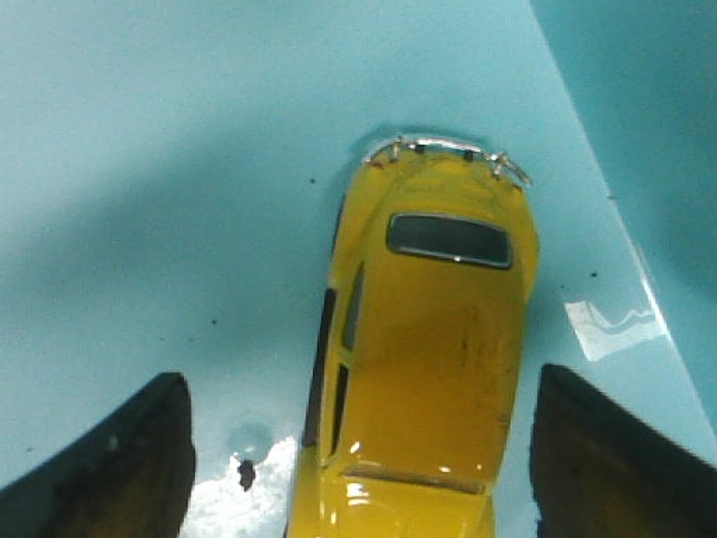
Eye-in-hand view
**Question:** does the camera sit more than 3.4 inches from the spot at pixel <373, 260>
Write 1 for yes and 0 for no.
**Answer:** 1

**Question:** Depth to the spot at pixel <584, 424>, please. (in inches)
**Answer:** 3.7

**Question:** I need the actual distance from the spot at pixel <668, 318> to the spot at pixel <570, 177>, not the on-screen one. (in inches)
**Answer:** 1.7

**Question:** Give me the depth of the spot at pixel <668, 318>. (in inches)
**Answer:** 6.8

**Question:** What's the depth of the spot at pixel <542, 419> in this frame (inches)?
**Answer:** 4.3

